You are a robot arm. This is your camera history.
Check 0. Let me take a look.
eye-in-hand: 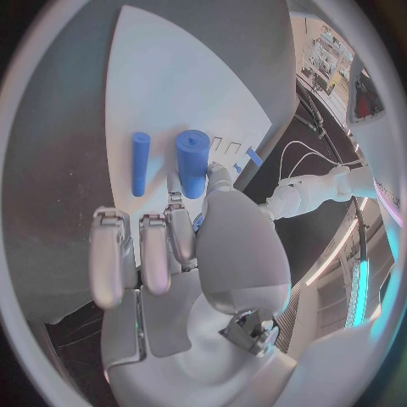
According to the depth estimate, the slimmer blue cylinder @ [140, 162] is 8 centimeters from the camera.
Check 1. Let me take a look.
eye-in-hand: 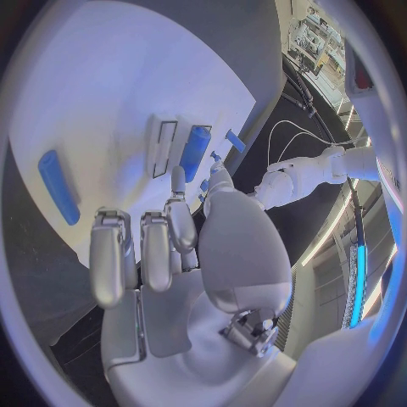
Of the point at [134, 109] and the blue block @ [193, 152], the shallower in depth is the point at [134, 109].
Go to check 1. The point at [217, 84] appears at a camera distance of 11 centimeters.
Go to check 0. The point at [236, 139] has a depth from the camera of 19 centimeters.
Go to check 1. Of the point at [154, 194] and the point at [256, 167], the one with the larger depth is the point at [256, 167].
